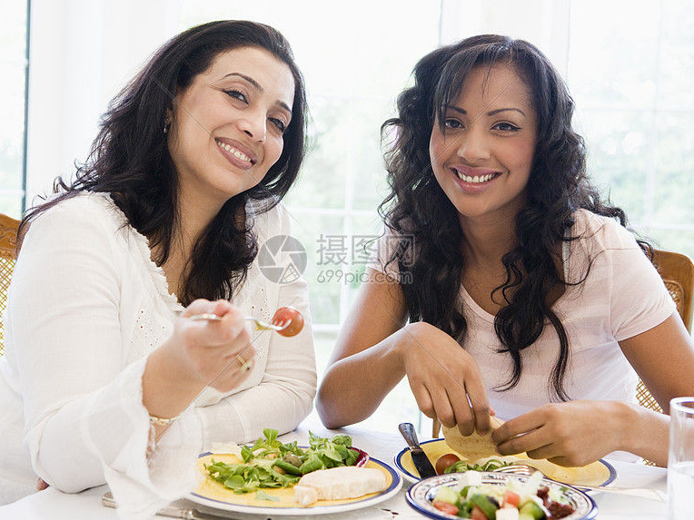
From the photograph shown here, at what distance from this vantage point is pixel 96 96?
8.13 feet

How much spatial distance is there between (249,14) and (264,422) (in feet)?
6.47

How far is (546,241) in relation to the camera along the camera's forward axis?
1.51 m

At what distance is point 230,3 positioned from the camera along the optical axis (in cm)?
270

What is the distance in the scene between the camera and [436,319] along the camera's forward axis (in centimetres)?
160

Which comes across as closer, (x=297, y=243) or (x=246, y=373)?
(x=246, y=373)

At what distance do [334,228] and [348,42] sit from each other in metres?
0.77

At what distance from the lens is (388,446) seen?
1.20 meters

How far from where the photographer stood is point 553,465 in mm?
1089

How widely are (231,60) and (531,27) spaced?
1.68 m

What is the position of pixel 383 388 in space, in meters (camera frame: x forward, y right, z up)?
(1.36, 0.07, -0.25)

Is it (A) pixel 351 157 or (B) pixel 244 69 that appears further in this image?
(A) pixel 351 157

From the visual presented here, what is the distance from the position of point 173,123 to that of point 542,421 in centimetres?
88

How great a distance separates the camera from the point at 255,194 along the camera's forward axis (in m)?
1.56

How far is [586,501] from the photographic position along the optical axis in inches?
33.6

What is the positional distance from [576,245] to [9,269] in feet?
4.39

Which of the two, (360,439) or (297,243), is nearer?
(360,439)

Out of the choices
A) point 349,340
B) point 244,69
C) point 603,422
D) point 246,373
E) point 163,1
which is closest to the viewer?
point 246,373

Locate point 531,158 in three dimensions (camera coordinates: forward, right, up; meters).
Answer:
(1.50, 0.40, 0.22)

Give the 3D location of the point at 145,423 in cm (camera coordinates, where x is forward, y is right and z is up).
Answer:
(80, -23, -19)

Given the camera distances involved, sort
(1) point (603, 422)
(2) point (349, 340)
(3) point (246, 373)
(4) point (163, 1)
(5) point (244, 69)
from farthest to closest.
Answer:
(4) point (163, 1) > (2) point (349, 340) > (5) point (244, 69) > (1) point (603, 422) > (3) point (246, 373)

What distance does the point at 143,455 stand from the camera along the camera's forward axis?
2.59 feet

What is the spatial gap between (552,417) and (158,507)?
0.59 m
